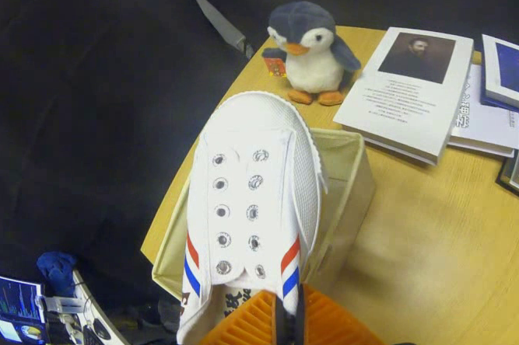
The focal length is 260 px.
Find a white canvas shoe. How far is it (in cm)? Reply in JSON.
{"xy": [257, 176], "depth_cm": 13.4}
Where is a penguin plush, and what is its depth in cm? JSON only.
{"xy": [319, 56], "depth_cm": 36.3}
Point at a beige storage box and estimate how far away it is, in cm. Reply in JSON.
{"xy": [347, 197], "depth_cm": 23.0}
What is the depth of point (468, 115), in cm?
30.3
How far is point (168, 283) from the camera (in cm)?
29.9
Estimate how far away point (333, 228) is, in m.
0.228
